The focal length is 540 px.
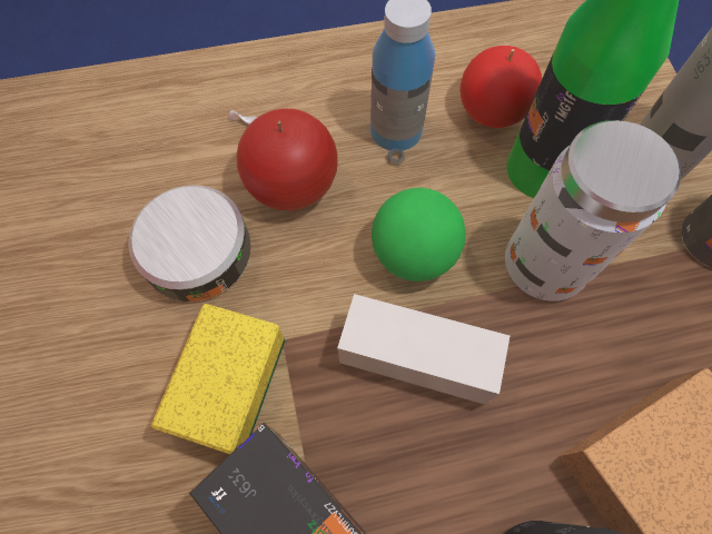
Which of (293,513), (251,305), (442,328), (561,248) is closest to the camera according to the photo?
(293,513)

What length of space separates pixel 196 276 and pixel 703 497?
33.8 cm

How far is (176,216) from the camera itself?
394mm

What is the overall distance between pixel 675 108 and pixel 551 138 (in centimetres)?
9.1

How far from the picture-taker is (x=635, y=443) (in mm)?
322

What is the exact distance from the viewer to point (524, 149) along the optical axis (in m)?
0.407

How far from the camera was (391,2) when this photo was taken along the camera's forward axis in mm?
354

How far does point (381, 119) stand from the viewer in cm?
42.7

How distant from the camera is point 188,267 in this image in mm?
378

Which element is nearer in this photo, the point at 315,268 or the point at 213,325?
the point at 213,325

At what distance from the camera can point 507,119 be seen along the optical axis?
0.433m

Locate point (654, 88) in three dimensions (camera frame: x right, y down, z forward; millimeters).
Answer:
(260, -156, 480)

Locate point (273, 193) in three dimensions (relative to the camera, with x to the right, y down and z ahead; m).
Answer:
(-0.060, -0.053, 0.387)

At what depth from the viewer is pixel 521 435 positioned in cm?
36.6

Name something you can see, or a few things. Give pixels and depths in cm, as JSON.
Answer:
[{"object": "can", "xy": [190, 243], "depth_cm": 38.5}, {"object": "bottle", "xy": [402, 75], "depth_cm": 37.6}, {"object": "ball", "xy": [418, 234], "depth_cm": 35.5}]

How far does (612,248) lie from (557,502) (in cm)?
16.6

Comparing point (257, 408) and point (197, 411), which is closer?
point (197, 411)

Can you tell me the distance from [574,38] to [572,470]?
264mm
